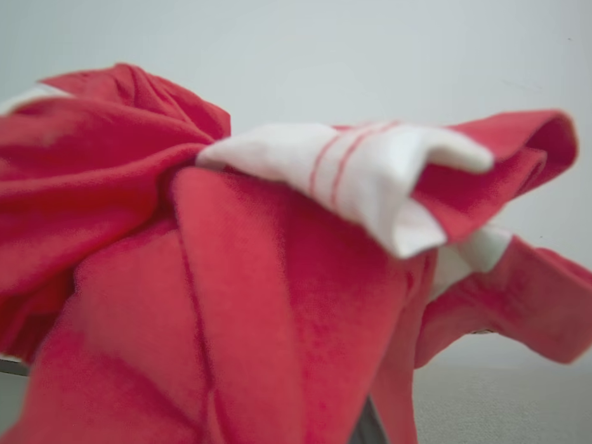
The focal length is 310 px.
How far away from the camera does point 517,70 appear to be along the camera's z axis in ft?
2.019

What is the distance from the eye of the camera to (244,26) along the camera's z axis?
1.955 feet

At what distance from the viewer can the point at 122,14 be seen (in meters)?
0.586

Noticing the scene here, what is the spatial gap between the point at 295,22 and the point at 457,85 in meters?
0.335

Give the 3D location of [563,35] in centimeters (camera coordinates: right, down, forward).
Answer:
(51.8, -36.4, 60.2)

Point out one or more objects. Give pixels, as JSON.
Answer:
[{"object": "seat", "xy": [524, 406]}, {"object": "clothing", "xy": [207, 280]}]

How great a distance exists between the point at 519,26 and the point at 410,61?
0.219m

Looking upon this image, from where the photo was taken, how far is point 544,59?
61.2 centimetres

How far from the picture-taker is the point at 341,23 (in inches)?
23.53

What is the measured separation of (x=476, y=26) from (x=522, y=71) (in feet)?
0.420

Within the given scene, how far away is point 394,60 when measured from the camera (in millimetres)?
613

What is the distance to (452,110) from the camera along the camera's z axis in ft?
2.079

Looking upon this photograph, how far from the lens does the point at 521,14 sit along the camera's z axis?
0.595 metres

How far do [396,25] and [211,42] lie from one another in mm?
347

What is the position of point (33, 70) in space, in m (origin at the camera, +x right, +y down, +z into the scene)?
(-0.511, -0.296, 0.600)
